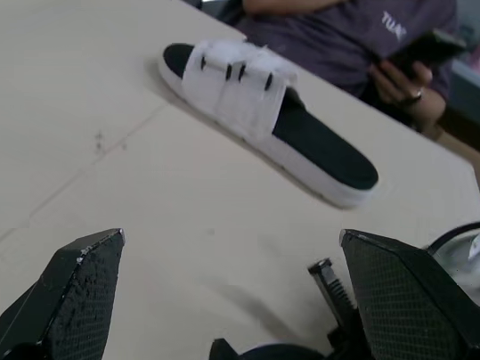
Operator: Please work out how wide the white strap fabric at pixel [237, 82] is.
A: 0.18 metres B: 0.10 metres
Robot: B
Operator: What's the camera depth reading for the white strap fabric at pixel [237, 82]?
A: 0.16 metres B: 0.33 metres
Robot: B
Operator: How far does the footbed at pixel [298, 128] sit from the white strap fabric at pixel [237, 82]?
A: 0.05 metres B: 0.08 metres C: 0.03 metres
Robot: B
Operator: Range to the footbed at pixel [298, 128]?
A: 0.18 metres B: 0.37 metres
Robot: B
